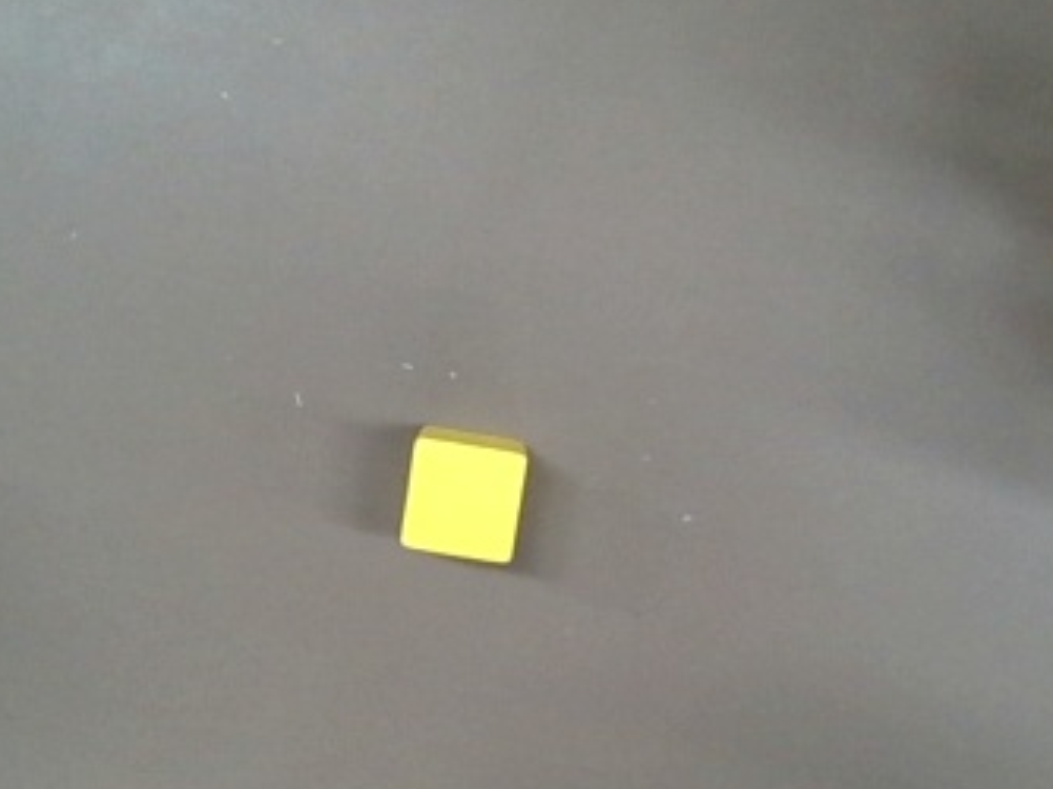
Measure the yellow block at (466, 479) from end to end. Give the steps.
True size ≈ 5.6 cm
Edge pixels: (455, 557), (474, 432)
Size in the image = sqrt((474 - 455)^2 + (557 - 432)^2) = 126 px
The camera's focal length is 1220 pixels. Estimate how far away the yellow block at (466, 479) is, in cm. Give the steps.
Distance = focal length * true size / size in the image = 1220 * 5.6 / 126 = 54.2 cm
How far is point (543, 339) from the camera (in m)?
0.575
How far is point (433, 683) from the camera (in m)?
0.599
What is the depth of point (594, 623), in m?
0.594
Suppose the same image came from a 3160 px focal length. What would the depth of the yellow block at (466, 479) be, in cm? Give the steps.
Distance = focal length * true size / size in the image = 3160 * 5.6 / 126 = 140.4 cm
